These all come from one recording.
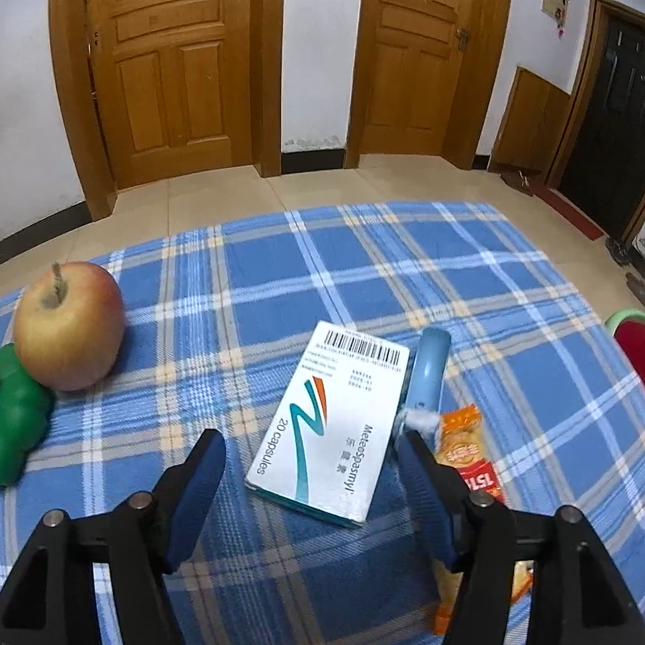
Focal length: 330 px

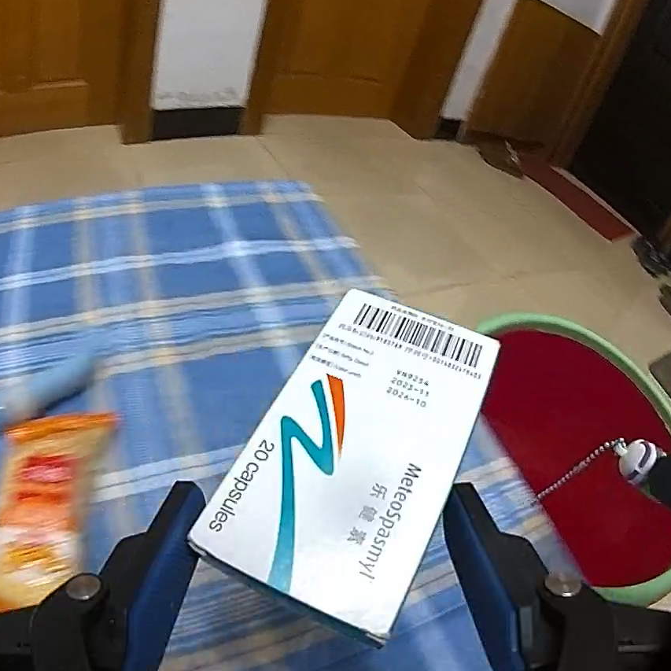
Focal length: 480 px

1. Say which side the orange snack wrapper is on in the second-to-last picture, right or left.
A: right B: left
A
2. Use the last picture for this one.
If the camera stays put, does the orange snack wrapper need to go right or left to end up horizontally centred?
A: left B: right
B
